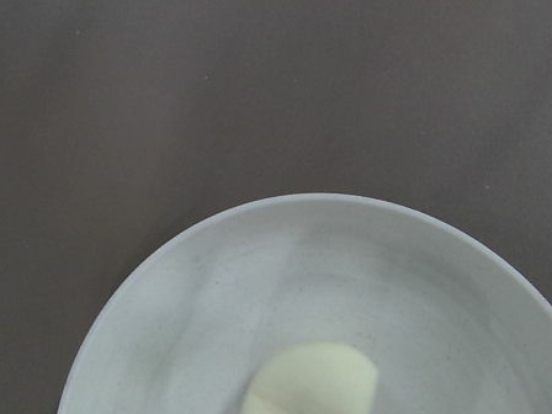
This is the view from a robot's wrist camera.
Q1. Tell me the distance from the camera to pixel [139, 366]. Answer in centimetres. Leave out the unit.
A1. 23.0

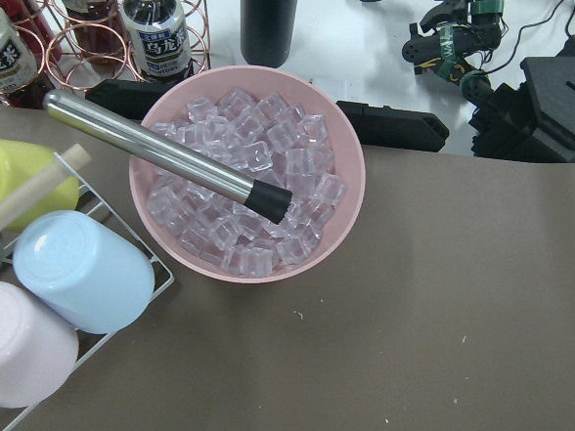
Q2. Tell me the distance from the camera to pixel [437, 392]. Answer in centimetres. Leave out the unit.
A2. 43.7

